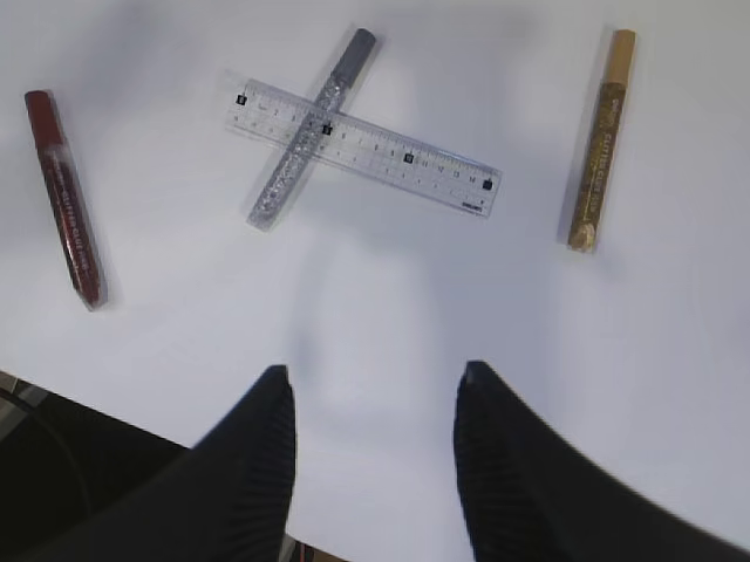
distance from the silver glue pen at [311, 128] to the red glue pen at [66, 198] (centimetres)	14.5
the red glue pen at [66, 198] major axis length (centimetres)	13.1
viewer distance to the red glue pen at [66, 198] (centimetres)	33.1
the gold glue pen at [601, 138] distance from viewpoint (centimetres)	33.4
